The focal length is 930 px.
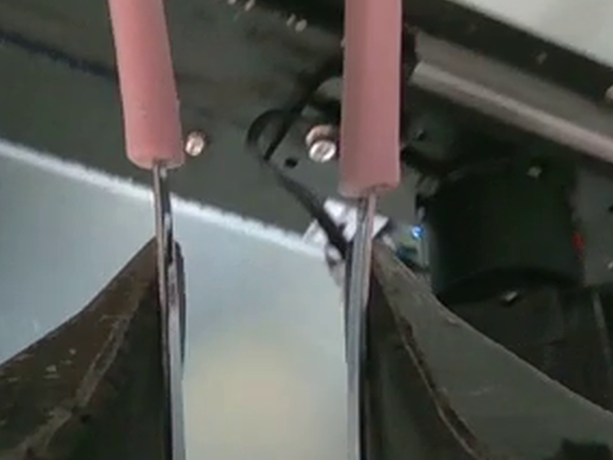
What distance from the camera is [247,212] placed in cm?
43.4

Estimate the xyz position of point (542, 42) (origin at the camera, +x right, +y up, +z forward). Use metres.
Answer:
(0.095, 0.076, 0.372)

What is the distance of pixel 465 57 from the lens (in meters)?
0.380

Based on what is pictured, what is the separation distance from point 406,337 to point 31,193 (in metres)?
0.362

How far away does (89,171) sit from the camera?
0.419 metres

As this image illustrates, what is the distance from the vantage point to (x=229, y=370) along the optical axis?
1.830 feet

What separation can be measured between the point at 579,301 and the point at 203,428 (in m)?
0.346

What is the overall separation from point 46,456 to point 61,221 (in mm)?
393

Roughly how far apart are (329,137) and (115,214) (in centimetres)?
11.8

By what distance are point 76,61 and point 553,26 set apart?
0.616 feet

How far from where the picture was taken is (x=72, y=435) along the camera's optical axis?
0.077 meters

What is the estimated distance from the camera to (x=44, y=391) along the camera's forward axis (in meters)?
0.087

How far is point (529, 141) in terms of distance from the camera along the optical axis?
39.4 centimetres

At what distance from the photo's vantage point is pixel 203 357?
0.547 meters

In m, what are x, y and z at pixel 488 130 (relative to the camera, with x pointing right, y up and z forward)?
(0.075, 0.042, 0.388)

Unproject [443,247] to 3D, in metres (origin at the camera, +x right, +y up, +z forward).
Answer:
(0.055, -0.006, 0.384)

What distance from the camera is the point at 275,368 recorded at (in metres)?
0.554
